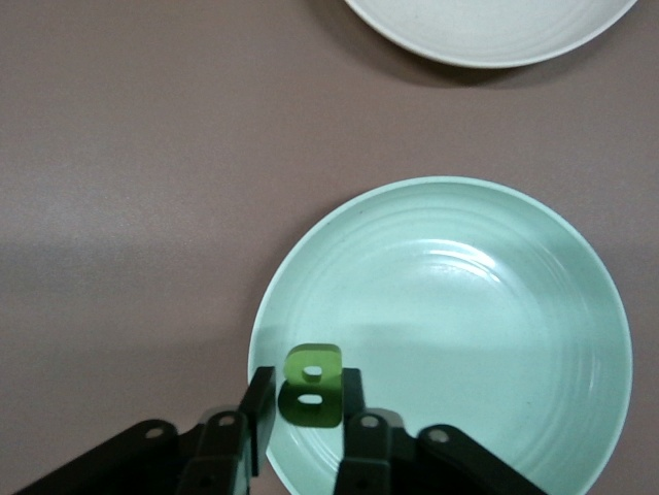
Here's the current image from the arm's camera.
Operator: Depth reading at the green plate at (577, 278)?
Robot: 8.3 inches or so.
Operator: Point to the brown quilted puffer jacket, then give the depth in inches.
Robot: No brown quilted puffer jacket in view, so I can't say.
